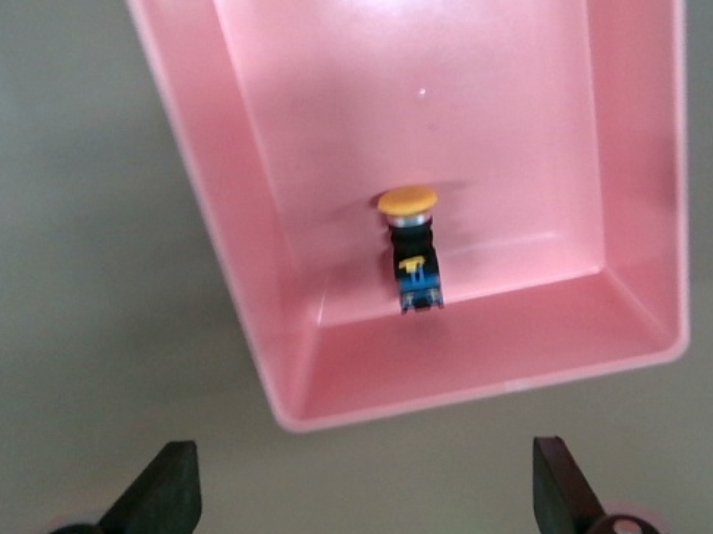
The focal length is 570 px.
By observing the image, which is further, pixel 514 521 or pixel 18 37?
pixel 514 521

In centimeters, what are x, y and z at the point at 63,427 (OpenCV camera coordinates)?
(-23.3, 12.8, 47.8)

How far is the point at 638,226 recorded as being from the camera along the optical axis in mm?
330

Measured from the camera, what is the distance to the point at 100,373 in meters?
0.45

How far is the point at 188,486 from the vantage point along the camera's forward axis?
0.15 m

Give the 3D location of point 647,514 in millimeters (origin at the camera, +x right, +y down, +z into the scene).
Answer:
(267, 227, 506)

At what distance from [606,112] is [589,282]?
0.410 ft

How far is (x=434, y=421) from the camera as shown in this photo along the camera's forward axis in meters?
0.47

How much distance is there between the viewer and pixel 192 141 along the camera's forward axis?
0.941ft

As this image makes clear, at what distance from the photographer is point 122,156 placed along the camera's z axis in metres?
0.38

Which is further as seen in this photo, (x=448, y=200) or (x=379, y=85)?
(x=448, y=200)

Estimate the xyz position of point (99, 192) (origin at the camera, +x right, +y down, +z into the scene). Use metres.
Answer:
(-0.171, -0.050, 0.392)

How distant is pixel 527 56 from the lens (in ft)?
1.12

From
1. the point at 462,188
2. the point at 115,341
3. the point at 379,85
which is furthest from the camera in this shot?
the point at 115,341

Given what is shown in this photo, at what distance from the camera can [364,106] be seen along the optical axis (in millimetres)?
361

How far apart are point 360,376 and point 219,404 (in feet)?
0.48

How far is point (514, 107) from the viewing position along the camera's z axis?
35.7 cm

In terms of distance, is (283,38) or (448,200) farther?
(448,200)

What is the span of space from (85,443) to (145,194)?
227mm

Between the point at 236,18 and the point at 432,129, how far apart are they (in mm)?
138

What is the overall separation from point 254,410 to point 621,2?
0.38 metres

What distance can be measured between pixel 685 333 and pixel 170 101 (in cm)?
30.3

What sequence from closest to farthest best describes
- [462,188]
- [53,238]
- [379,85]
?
[379,85]
[462,188]
[53,238]
